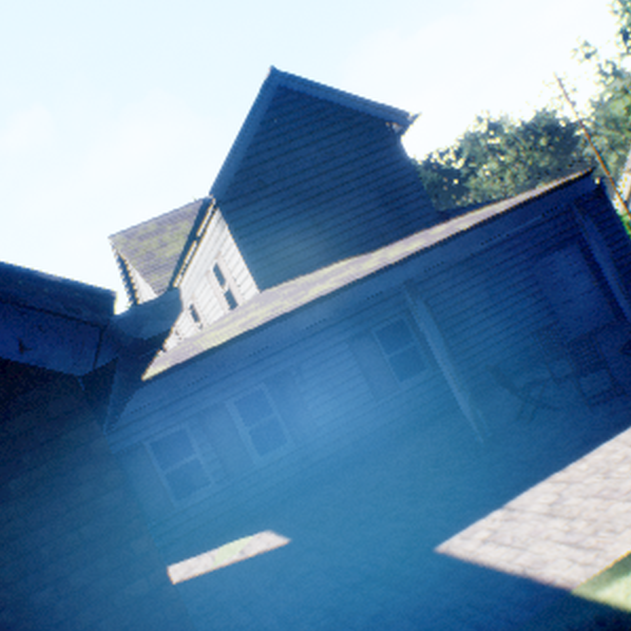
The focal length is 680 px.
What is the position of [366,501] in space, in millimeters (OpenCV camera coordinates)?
(836, 3220, 11701)

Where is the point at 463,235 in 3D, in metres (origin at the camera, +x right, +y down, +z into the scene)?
(2.48, -1.36, 11.92)

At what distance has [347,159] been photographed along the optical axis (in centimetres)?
1731

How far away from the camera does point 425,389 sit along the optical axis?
16.8 metres

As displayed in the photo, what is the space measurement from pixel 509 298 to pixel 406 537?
405 inches

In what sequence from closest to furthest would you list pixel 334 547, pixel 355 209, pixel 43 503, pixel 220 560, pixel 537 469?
pixel 43 503
pixel 537 469
pixel 334 547
pixel 220 560
pixel 355 209

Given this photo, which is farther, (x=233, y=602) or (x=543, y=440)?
(x=543, y=440)

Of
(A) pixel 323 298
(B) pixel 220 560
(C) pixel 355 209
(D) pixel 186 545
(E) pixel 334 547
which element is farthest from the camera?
(C) pixel 355 209

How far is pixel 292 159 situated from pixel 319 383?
5563 mm

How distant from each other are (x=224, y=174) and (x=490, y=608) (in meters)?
11.7

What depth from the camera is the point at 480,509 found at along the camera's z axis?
8.77m

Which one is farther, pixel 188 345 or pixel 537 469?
pixel 188 345

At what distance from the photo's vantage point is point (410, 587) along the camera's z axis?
734 cm

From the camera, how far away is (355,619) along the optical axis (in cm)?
715

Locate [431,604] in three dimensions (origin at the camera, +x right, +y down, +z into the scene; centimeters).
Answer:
(112, 286, 672)

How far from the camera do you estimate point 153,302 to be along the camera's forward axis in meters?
2.36

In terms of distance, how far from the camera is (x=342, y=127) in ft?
57.3

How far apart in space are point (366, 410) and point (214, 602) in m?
7.10

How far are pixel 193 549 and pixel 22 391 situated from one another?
489 inches

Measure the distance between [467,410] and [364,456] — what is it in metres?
4.56

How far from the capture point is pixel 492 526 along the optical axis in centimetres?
802

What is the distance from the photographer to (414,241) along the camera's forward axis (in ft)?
42.7

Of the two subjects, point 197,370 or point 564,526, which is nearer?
point 564,526
